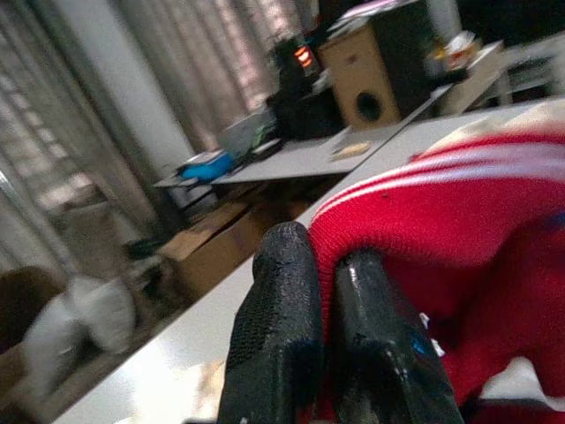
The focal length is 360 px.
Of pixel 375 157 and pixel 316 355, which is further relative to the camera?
pixel 375 157

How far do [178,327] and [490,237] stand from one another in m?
0.683

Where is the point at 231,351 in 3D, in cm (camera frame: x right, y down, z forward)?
(-0.9, 2.4, 6.3)

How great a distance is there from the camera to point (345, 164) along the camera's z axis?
100.4 cm

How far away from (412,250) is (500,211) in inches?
0.93

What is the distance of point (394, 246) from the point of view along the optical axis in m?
0.075

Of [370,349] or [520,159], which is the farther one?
[520,159]

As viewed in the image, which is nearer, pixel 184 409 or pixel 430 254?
pixel 430 254

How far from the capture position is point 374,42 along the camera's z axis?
101.9 cm

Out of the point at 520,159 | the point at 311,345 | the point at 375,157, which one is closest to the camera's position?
the point at 311,345

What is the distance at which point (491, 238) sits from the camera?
0.078 meters

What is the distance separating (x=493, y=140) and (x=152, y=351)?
2.234 ft

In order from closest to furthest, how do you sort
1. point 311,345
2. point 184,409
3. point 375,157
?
point 311,345 < point 184,409 < point 375,157

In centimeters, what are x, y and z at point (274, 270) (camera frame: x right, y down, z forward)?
(-0.2, 1.1, 6.9)

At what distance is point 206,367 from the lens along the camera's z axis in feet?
1.537

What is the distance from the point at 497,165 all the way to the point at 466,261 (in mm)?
25

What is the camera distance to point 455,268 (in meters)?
0.096

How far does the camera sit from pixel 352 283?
0.066 metres

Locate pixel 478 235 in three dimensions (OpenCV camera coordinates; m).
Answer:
(0.043, 0.005, 0.078)

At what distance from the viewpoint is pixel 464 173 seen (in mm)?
83

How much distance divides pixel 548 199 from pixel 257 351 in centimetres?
7.3

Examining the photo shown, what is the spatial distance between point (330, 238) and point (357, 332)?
0.022 m

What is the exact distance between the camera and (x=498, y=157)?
85 mm
